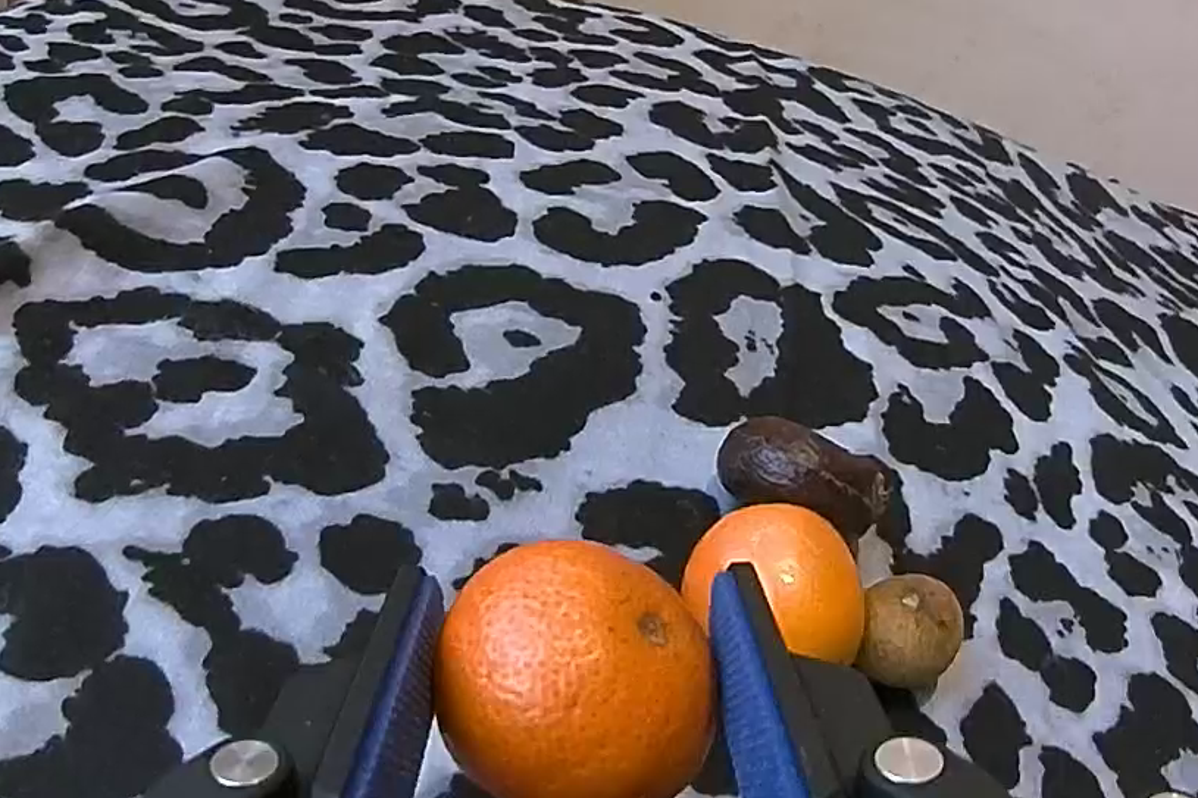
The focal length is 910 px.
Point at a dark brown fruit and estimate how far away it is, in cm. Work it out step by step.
Position in the image: (769, 459)
Endpoints: (721, 444), (885, 507)
Size in the image = sqrt((885 - 721)**2 + (507 - 444)**2) = 176 px
Physical size ~ 4.1 cm
Distance from the camera = focal length * physical size / size in the image = 910 * 4.1 / 176 = 21.2 cm
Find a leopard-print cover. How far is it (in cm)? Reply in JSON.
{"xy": [58, 387], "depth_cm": 19.1}
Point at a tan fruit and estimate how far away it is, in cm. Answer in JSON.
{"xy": [916, 619], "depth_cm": 17.6}
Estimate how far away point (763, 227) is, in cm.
32.2
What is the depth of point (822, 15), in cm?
110.0
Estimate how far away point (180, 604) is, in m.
0.161
